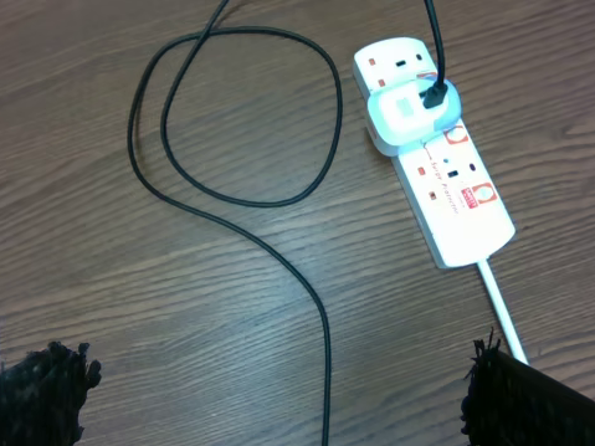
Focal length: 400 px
The surface at [441, 132] sits 0.320 m from the camera.
The surface at [301, 138] sits 0.374 m from the camera.
The depth of the socket at pixel [452, 186] is 0.330 m.
Looking through the camera, the white adapter at pixel [415, 112] is about 0.310 m away.
The estimated depth of the surface at [201, 331] from the camera is 0.343 m.
The surface at [245, 272] sits 0.351 m from the camera.
